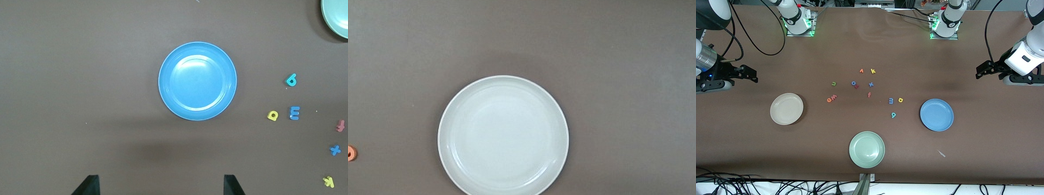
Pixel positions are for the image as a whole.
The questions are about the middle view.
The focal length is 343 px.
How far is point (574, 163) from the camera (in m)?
0.544
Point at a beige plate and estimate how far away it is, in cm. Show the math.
Position in the image: (503, 138)
Opposite edges: (437, 139), (569, 139)
Apparent span = 569 - 437 = 132 px
Actual span ≈ 20.0 cm
Depth = focal length * actual span / apparent span = 343 * 20.0 / 132 = 52.0 cm
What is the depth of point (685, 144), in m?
0.534
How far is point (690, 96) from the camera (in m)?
0.523
